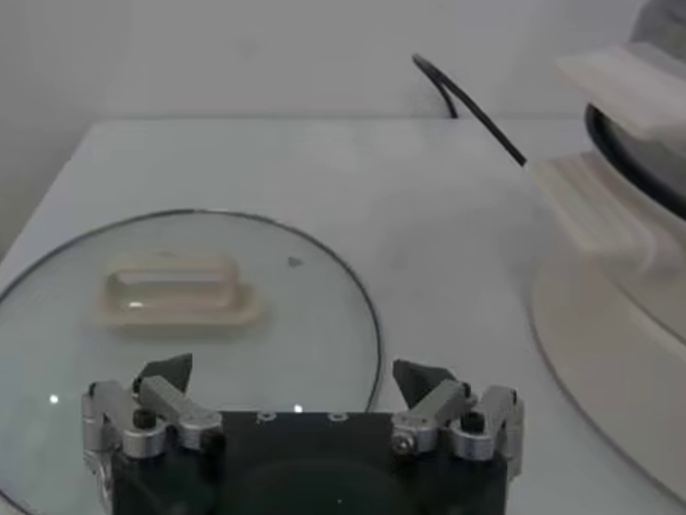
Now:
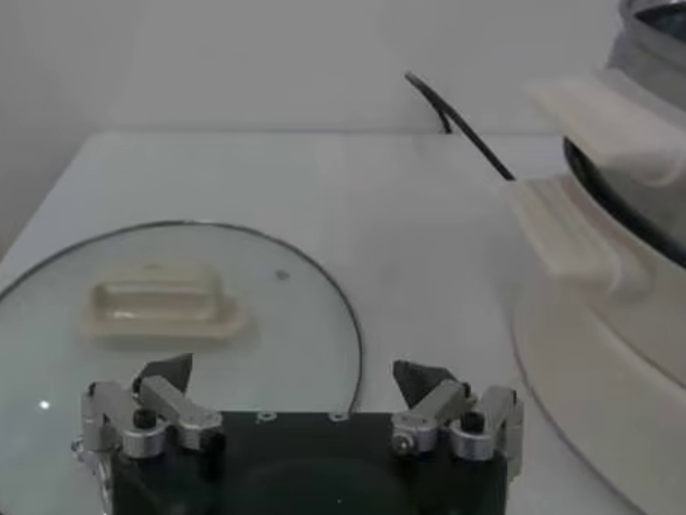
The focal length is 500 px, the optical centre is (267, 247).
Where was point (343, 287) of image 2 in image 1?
[356, 273]
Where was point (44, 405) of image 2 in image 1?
[54, 399]
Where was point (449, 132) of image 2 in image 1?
[456, 117]
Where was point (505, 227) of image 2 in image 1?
[517, 211]
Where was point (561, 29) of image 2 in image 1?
[569, 10]
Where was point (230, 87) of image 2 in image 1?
[235, 74]
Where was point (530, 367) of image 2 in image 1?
[551, 350]
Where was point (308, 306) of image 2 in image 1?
[322, 293]
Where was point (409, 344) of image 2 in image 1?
[425, 331]
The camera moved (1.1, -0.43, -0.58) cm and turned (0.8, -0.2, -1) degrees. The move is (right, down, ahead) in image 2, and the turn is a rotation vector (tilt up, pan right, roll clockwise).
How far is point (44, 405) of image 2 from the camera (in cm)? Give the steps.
In image 1: (54, 399)
Lens distortion: small
Corrected for the turn = (54, 399) rotated by (-0.8, 0.2, 1) degrees = (52, 403)
Shift in x = 52 - 44 = 8 px, too small to triangulate
Estimated depth ≈ 30.4 cm
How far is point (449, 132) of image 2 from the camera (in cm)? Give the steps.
In image 1: (456, 117)
Lens distortion: small
Corrected for the turn = (456, 117) rotated by (-0.8, 0.2, 1) degrees = (460, 128)
Shift in x = 460 - 449 = 11 px
Pixels from centre = 460 - 267 = 193 px
Depth = (focal length · move right - pixels from centre · move ahead) / shift = (500 · 1.1 - 193 · (-0.58)) / 11 = (550 - (-111.94)) / 11 = 661.94 / 11 = 60.2 cm
